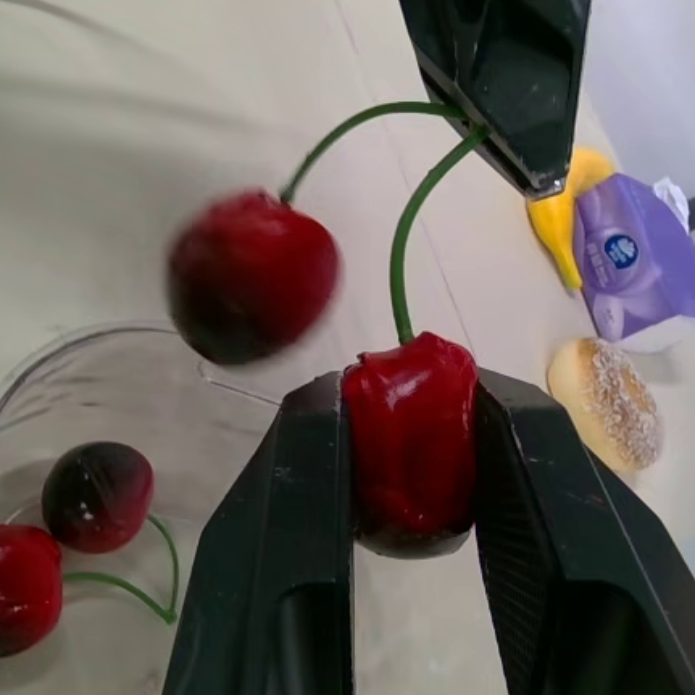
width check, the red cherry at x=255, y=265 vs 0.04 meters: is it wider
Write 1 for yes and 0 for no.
0
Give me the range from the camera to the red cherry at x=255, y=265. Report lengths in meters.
0.091
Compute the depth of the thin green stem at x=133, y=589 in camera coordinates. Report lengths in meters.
0.188
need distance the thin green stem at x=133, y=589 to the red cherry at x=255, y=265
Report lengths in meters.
0.138
